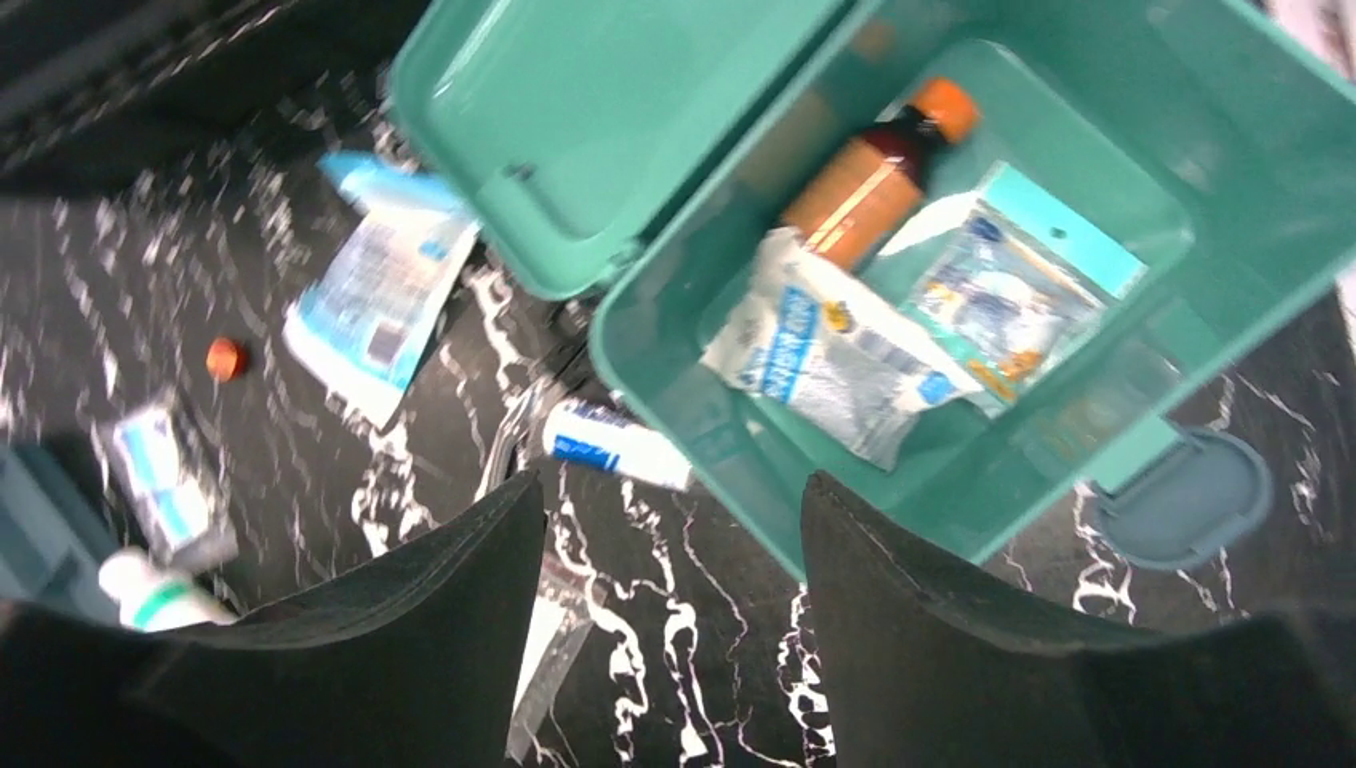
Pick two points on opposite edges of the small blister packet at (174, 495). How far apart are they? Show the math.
True size ≈ 12.4 cm
Opposite edges: (135, 410), (209, 568)
Size in pixels = √((209 - 135)² + (568 - 410)²) = 174 px
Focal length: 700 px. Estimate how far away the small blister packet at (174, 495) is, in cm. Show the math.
Depth = focal length · true size / size in pixels = 700 · 12.4 / 174 = 49.9 cm
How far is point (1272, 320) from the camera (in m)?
0.200
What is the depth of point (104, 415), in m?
0.509
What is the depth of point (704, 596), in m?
0.391
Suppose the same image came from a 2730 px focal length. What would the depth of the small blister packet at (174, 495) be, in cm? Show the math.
Depth = focal length · true size / size in pixels = 2730 · 12.4 / 174 = 194.6 cm
